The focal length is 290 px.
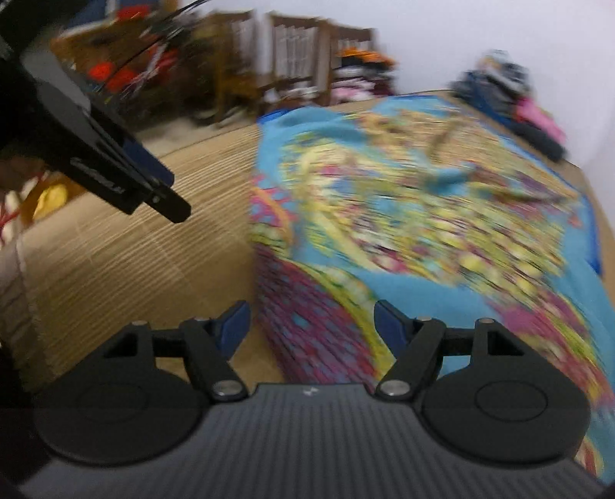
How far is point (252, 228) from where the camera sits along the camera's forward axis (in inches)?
10.35

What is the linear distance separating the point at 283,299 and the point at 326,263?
0.055 meters

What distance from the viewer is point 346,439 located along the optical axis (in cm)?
4.7

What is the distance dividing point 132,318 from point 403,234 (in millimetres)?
268

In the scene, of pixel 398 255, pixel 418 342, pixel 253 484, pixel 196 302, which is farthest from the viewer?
pixel 398 255

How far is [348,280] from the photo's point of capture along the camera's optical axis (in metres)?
0.236

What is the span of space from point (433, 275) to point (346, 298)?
99 mm

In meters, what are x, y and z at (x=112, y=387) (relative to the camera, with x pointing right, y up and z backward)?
(-0.050, -0.031, -0.053)

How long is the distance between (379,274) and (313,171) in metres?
0.183

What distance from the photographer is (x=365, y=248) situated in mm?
270

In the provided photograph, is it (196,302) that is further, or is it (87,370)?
(196,302)

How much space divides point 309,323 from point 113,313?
149 mm

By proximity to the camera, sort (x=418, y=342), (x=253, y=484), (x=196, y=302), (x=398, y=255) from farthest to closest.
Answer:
(x=398, y=255) → (x=196, y=302) → (x=418, y=342) → (x=253, y=484)

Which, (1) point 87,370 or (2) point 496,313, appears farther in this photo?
(2) point 496,313

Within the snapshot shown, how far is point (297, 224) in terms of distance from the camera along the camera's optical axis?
278 millimetres

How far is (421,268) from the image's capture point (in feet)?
0.864

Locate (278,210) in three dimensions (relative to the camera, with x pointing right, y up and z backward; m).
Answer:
(-0.037, 0.056, -0.289)

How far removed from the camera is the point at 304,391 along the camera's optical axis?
6.1cm

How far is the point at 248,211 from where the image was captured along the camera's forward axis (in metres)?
0.281

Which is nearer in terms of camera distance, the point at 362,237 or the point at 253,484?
the point at 253,484

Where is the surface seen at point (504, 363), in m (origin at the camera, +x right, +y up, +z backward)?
(0.052, -0.027, -0.062)

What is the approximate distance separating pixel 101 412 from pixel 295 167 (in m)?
0.359

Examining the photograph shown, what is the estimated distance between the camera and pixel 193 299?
19.7 centimetres
